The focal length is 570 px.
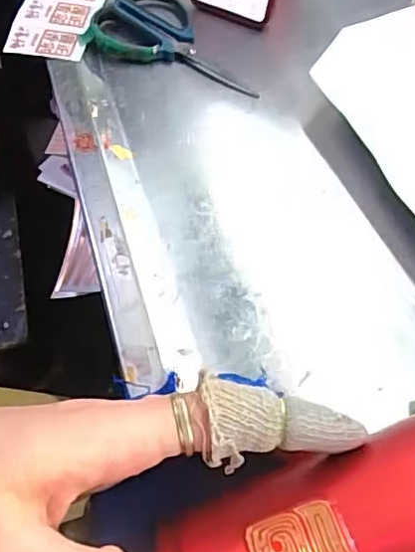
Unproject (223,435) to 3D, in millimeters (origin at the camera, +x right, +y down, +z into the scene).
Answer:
(5, 52, 197)

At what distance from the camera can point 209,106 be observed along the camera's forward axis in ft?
1.44

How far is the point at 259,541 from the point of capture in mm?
191

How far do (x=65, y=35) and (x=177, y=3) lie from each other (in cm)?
11.1

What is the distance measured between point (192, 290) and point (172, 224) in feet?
0.18

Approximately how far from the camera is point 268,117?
17.04 inches

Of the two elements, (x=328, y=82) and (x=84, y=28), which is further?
(x=84, y=28)

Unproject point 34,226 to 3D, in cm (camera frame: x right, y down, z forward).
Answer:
(-28.6, -8.2, 91.0)

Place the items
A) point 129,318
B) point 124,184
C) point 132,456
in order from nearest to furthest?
point 132,456, point 129,318, point 124,184

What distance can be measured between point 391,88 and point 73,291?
0.41 m

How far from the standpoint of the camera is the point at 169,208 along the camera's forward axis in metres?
0.39

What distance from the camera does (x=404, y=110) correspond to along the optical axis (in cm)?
40.8

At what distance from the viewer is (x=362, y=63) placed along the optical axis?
16.41 inches

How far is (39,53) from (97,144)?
12.5cm

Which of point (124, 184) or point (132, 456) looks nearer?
point (132, 456)

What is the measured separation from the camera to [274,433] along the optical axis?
202mm

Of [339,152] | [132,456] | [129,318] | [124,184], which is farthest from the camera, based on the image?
[339,152]

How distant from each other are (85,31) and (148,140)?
0.13 meters

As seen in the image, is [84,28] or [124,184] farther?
[84,28]

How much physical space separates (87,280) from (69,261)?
0.04 meters

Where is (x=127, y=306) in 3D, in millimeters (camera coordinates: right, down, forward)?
(-49, 18, 348)

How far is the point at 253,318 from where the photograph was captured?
35.4 cm

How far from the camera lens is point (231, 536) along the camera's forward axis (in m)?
0.20
